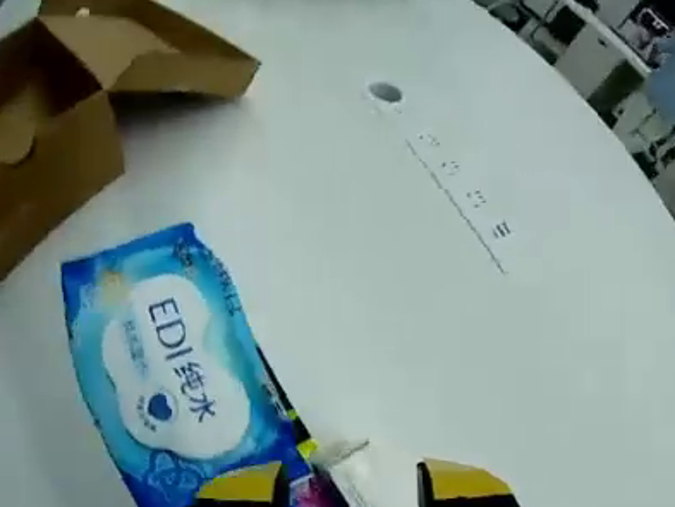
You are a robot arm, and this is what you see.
Q: Find the real distance, not the image one, between the wipes pack at pixel (170,373) and the table at pixel (488,329).
(a) 374 millimetres
(b) 247 millimetres
A: (b) 247 millimetres
Q: Find the real distance, not the image one, between the point at (155,134) and the point at (88,342).
(a) 105 millimetres
(b) 52 millimetres
(c) 214 millimetres
(d) 26 millimetres
A: (c) 214 millimetres
Q: Find the real distance, not the image one, between the point at (615,131) and the point at (559,157).
(a) 11208 millimetres
(b) 2210 millimetres
(c) 6524 millimetres
(d) 3797 millimetres
A: (b) 2210 millimetres
Q: Find the real distance, not the image one, between the point at (589,315) and the point at (256,263).
(a) 347 millimetres
(b) 175 millimetres
(c) 688 millimetres
(d) 1362 millimetres
A: (a) 347 millimetres
Q: How far away from the viewer does the wipes pack at pixel (170,373) sit?
(a) 180 millimetres
(b) 117 millimetres
A: (a) 180 millimetres
Q: What's the distance to the table at pixel (488,329) from the camera position?
(a) 148 millimetres
(b) 285 millimetres
(c) 1049 millimetres
(d) 547 millimetres
A: (b) 285 millimetres
Q: Check whether the distance from the camera to the point at (615,131) is below 3500 millimetres.
(a) No
(b) Yes
A: (b) Yes
